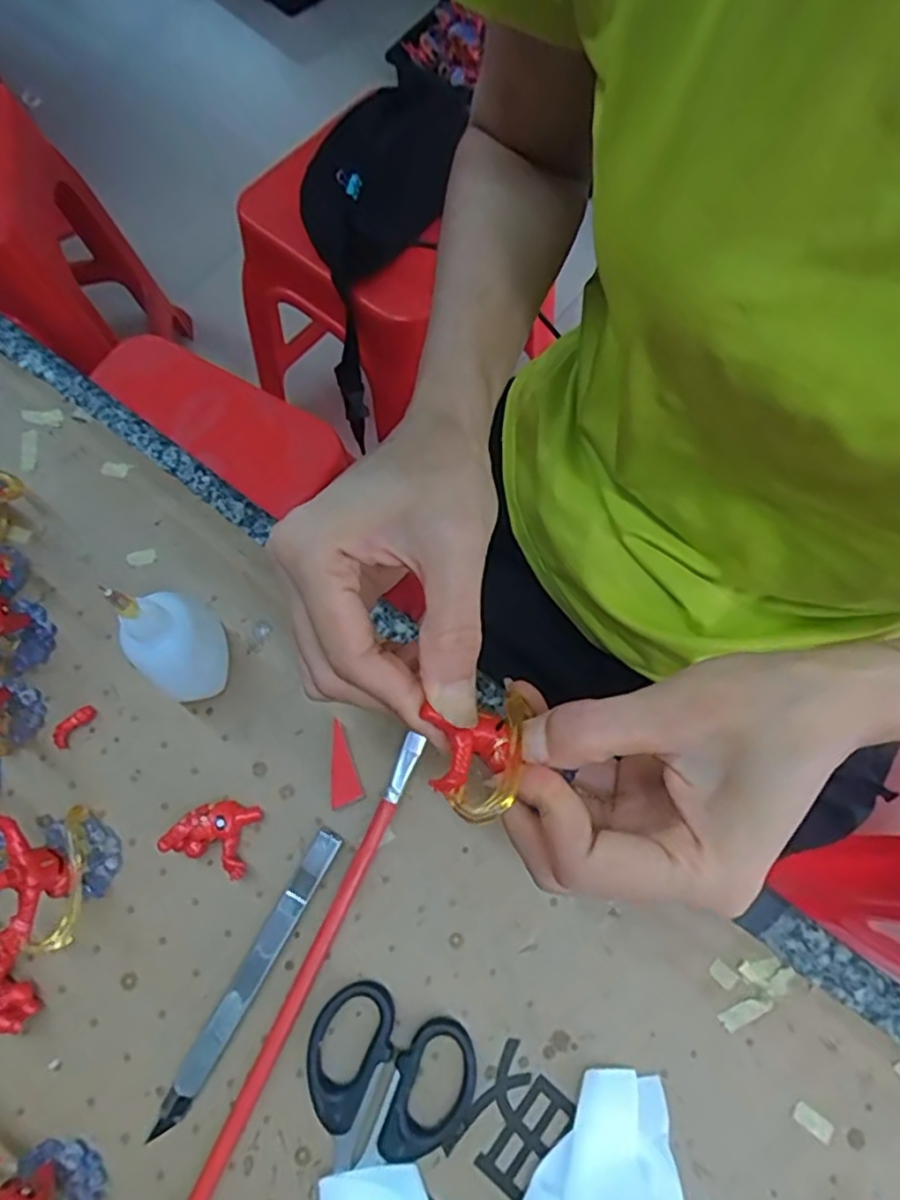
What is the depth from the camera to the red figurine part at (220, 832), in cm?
30.4
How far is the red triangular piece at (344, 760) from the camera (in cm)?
31.6
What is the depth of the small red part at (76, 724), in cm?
32.4
